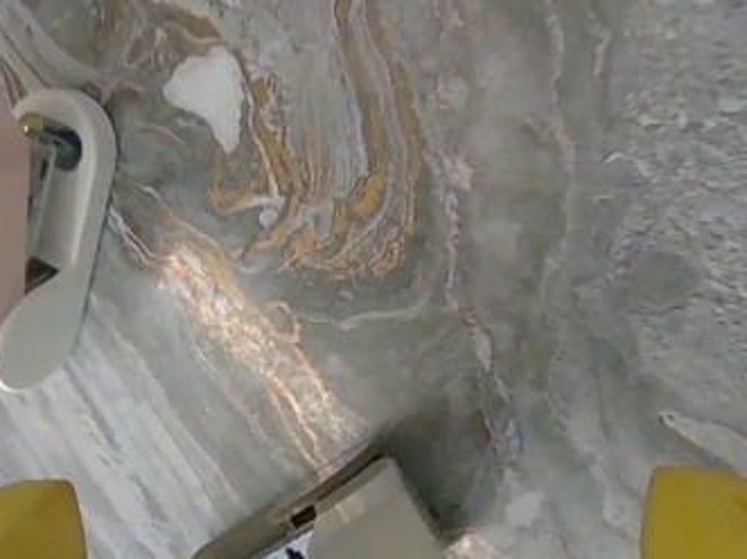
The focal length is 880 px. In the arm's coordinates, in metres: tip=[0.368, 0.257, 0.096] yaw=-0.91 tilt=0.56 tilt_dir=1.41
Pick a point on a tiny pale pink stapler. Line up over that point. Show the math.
Tiny pale pink stapler: pixel (1, 190)
Where the gripper would land: (525, 350)
Error right in the picture ≈ -0.095 m
Error up in the picture ≈ 0.032 m
Picture right, in the arm's axes = (cos(yaw), sin(yaw)) = (cos(-0.91), sin(-0.91)) = (0.614, -0.790)
Picture up, in the arm's axes = (-sin(yaw), cos(yaw)) = (0.790, 0.614)
Move = error right * picture right + error up * picture up = -0.095 * (0.614, -0.790) + 0.032 * (0.790, 0.614) = (-0.033, 0.095) m
Goal = tip + move = (0.368, 0.257) + (-0.033, 0.095) = (0.335, 0.352) m
Length of the move = sqrt((-0.033)^2 + 0.095^2) = 0.101 m
Lined up before the move (within 0.02 m)? 0.101 >= 0.02, so no
